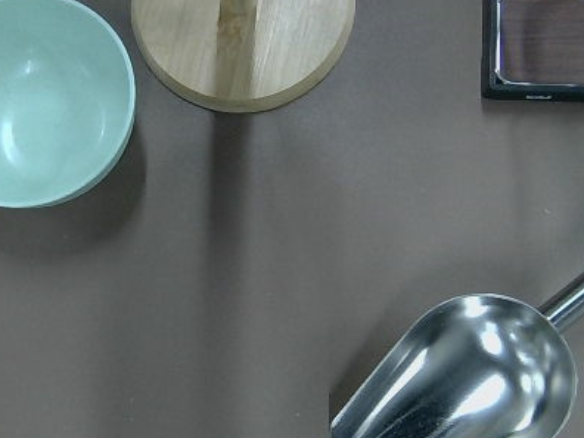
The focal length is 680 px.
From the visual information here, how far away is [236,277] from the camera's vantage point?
1.439ft

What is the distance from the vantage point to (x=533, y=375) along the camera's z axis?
1.310 ft

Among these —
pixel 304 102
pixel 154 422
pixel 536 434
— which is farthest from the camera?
pixel 304 102

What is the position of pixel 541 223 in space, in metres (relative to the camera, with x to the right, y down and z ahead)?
(0.158, 0.003, 0.448)

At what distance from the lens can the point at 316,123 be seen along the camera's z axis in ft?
1.507

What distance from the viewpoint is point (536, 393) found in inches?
15.62

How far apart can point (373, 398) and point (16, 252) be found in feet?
0.815

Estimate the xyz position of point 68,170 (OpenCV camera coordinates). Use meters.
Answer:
(-0.147, -0.032, 0.442)

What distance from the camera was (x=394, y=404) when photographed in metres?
0.404

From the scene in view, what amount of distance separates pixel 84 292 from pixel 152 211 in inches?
2.73

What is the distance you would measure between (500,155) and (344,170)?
10.1cm

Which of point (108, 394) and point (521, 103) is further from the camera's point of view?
point (521, 103)

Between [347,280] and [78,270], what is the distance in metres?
0.175

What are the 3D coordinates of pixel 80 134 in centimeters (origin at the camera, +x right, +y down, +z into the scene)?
(-14.0, -5.6, 44.8)

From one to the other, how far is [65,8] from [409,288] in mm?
276

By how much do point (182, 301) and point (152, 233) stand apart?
1.93 inches

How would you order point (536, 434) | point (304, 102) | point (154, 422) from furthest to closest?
1. point (304, 102)
2. point (154, 422)
3. point (536, 434)

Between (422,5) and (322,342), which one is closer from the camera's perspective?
(322,342)

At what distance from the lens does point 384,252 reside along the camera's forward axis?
44.3cm

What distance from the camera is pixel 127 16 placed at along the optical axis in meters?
0.474

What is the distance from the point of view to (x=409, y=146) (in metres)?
0.457

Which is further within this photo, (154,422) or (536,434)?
(154,422)

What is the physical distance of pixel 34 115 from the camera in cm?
45.0
